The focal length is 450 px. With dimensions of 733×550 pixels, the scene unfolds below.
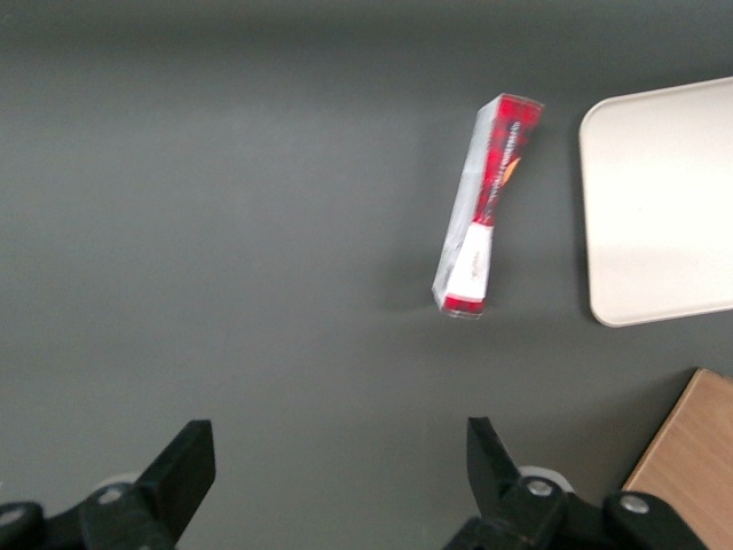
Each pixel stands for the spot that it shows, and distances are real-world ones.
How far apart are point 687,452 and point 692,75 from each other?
0.431m

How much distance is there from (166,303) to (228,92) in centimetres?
26.4

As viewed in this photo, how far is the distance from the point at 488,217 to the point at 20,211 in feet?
1.786

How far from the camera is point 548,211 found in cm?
52.0

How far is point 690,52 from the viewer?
48.0cm

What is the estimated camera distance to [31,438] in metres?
0.600

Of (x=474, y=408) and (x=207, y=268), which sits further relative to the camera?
(x=474, y=408)

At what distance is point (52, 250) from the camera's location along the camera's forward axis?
541mm

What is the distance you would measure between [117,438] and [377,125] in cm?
53.2

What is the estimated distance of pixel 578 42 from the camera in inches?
18.92

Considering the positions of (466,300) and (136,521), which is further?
(466,300)

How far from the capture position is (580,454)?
58.9cm

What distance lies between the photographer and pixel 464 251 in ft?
1.410

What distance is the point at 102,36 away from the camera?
0.487 meters

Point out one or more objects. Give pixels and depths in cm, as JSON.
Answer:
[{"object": "tray", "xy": [660, 205], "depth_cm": 51.4}, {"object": "cabinet", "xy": [687, 458], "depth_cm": 52.0}, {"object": "red cookie box", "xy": [482, 212], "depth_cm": 41.4}]

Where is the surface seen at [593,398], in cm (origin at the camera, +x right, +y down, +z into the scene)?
(28.9, 15.1, 57.1)

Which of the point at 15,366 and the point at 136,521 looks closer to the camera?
the point at 136,521

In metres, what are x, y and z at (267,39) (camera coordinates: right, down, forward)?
(-0.112, -0.265, 0.485)
